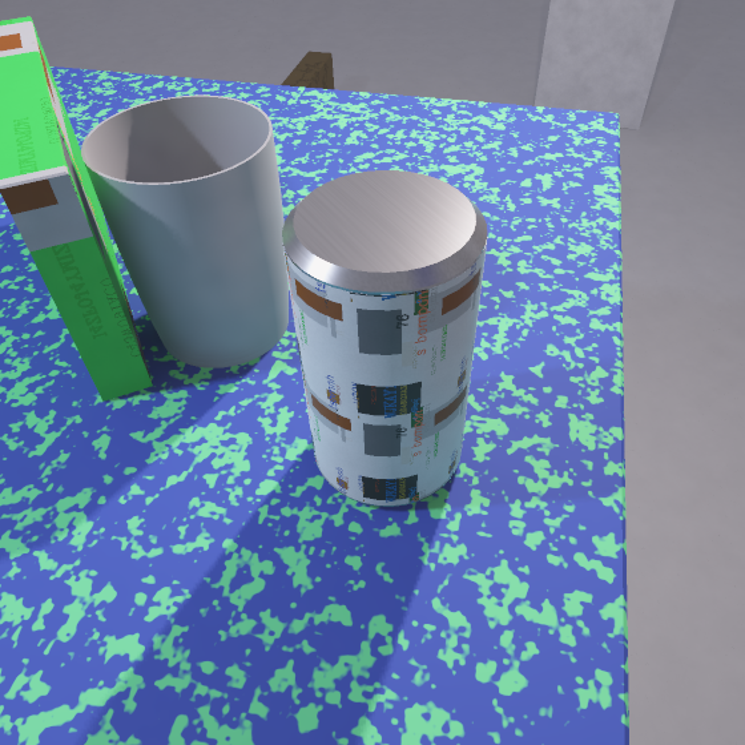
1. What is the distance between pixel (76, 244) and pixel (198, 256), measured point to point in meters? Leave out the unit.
0.048
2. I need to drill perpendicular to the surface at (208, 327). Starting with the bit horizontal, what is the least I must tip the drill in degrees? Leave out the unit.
4
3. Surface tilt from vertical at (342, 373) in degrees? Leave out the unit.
0
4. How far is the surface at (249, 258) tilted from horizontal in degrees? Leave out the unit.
88
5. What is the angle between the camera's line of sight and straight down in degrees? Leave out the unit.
44
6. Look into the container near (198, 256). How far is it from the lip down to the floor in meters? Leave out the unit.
0.105
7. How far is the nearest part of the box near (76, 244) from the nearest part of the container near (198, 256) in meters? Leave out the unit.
0.005
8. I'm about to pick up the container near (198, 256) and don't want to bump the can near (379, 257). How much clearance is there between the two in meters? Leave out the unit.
0.051
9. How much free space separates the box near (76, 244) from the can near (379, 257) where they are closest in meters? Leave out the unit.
0.090
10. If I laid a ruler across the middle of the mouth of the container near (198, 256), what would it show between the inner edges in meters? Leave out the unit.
0.078
